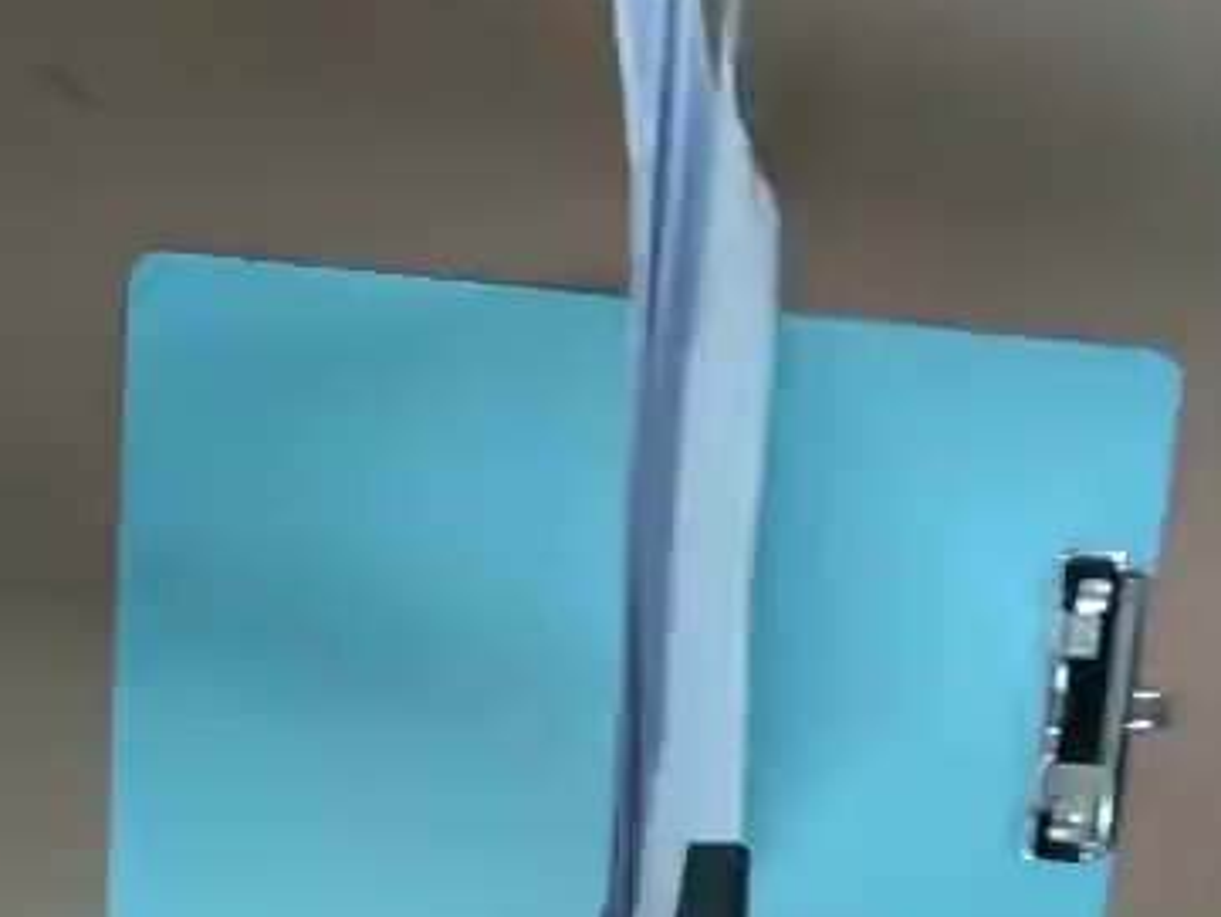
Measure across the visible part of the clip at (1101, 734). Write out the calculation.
Physical span ≈ 9.8 cm
Edge pixels: (1085, 862), (1124, 556)
Span in the image = sqrt((1124 - 1085)^2 + (862 - 556)^2) = 308 px
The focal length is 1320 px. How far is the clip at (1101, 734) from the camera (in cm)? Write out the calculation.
Depth = focal length * physical span / span in the image = 1320 * 9.8 / 308 = 42.0 cm
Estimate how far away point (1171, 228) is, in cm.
39.0
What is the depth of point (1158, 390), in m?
0.395
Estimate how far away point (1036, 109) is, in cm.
38.3
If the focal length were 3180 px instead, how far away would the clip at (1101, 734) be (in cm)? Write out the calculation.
Depth = focal length * physical span / span in the image = 3180 * 9.8 / 308 = 101.2 cm
